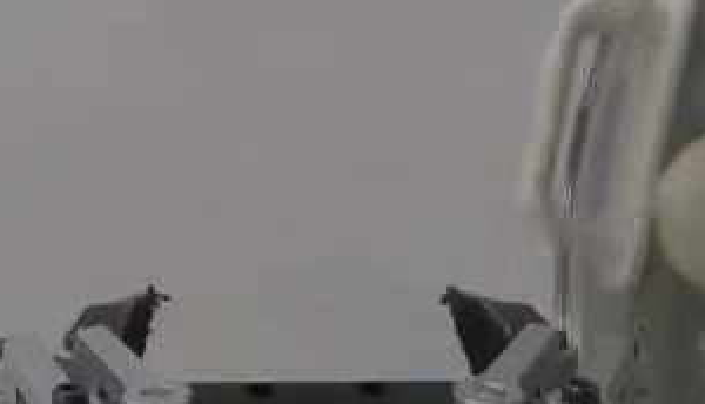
Checking: how far is the spot at pixel (x=179, y=346) from my camera right now, in meters? Roughly is fine.
Answer:
0.58 m
What is the distance between the spot at pixel (x=346, y=264) and the spot at pixel (x=417, y=219), measured point to point, in meters? Roughly is fine.
Answer:
0.06 m
please estimate depth for the spot at pixel (x=417, y=219)
Answer in meters. Roughly is fine.
Answer:
0.60 m
